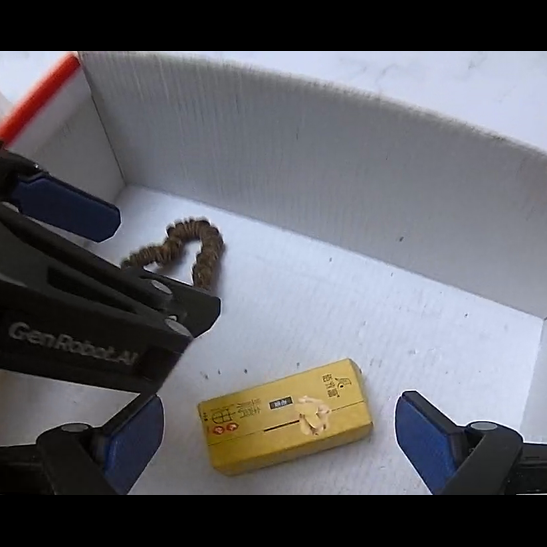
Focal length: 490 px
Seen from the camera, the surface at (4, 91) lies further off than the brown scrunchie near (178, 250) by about 11 centimeters.
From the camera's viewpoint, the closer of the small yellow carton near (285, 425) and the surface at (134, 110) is the small yellow carton near (285, 425).
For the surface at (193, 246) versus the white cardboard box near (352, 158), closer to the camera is the white cardboard box near (352, 158).
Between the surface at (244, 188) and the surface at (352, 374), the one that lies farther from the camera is the surface at (244, 188).
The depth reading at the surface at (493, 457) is 8 centimeters.
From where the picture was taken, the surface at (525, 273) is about 23 centimeters away.
